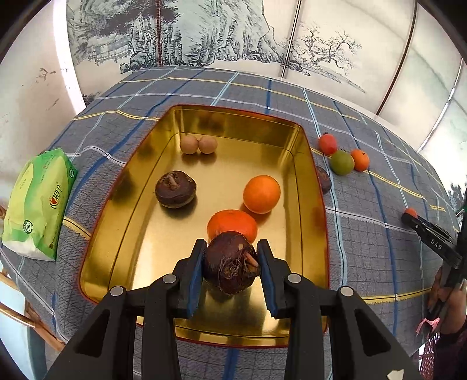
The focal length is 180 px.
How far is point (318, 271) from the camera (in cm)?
11.8
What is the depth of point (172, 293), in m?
0.069
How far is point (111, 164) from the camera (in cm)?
19.5
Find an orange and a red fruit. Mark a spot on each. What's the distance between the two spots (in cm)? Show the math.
Orange: at (261, 193), depth ~ 16.0 cm
Red fruit: at (326, 143), depth ~ 24.4 cm
Difference in the image plane ~ 14.6 cm
Depth difference = 24.4 - 16.0 = 8.4 cm
Straight-line distance = sqrt(difference in the image plane**2 + depth difference**2) = sqrt(14.6**2 + 8.4**2) = 16.8 cm
